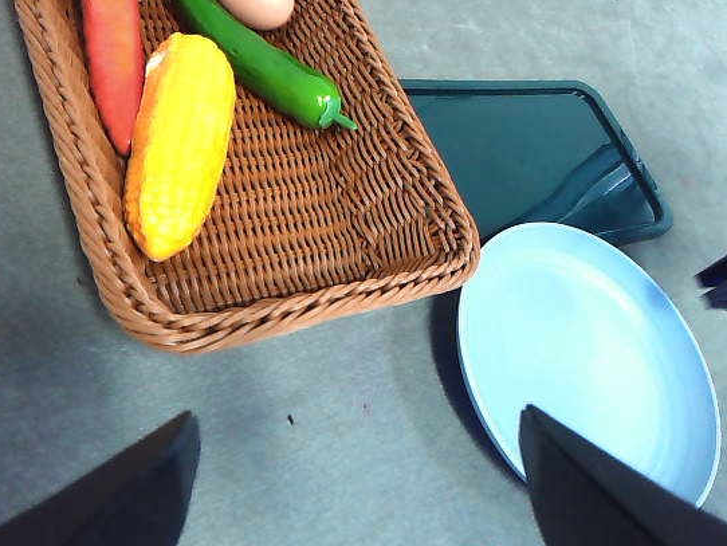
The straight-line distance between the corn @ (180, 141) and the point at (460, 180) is 222 mm.
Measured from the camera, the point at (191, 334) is 245 mm away.
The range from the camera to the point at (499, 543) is 325 mm.
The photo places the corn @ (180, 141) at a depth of 295 mm.
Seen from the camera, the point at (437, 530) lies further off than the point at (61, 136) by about 50 mm.
